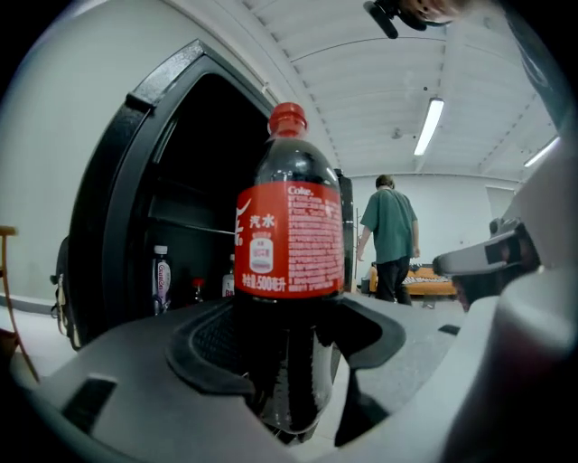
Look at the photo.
farther one between the spot at (405, 156) and the spot at (297, 270): The spot at (405, 156).
line length the spot at (254, 268) to the spot at (405, 156): 3930 millimeters.
the spot at (362, 147) / the spot at (257, 193) distance: 3407 millimeters.
the spot at (277, 193) to the spot at (297, 270) straight line: 44 millimeters.
the spot at (254, 268) z distance from camera: 74 millimeters.
camera range to the spot at (277, 193): 76 millimeters.
more distant of the spot at (189, 236) / the spot at (257, 193): The spot at (189, 236).
the spot at (362, 147) depth from viewpoint: 2509 millimeters.
